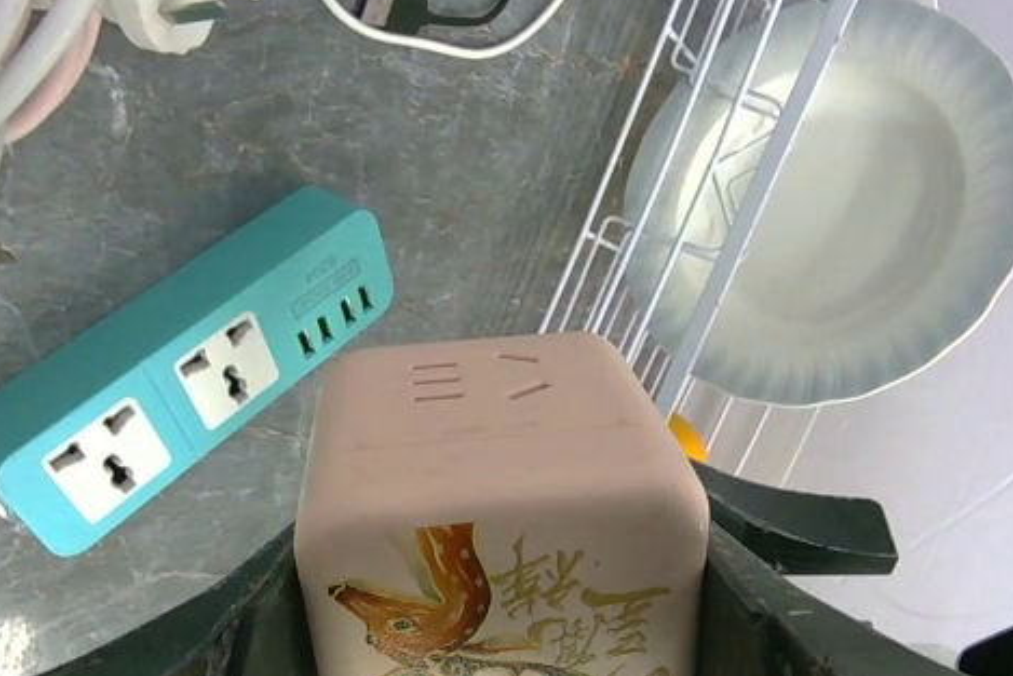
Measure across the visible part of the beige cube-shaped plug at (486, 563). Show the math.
Physical size ~ 5.4 cm
Opposite edges: (303, 584), (704, 539)
Apparent size = sqrt((704 - 303)**2 + (584 - 539)**2) = 404 px
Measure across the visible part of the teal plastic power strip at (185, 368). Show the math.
Physical size ~ 5.7 cm
Opposite edges: (138, 297), (231, 436)
Apparent size = sqrt((231 - 138)**2 + (436 - 297)**2) = 167 px
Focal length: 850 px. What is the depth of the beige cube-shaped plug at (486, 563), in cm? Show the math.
Depth = focal length * physical size / apparent size = 850 * 5.4 / 404 = 11.4 cm
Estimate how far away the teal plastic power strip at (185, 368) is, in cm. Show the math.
Depth = focal length * physical size / apparent size = 850 * 5.7 / 167 = 29.0 cm
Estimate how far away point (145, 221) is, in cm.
27.9
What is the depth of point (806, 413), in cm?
72.0
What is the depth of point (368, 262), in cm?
32.6
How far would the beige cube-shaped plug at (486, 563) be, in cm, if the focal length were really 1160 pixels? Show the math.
Depth = focal length * physical size / apparent size = 1160 * 5.4 / 404 = 15.5 cm
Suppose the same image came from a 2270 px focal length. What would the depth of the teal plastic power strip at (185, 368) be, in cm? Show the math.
Depth = focal length * physical size / apparent size = 2270 * 5.7 / 167 = 77.5 cm
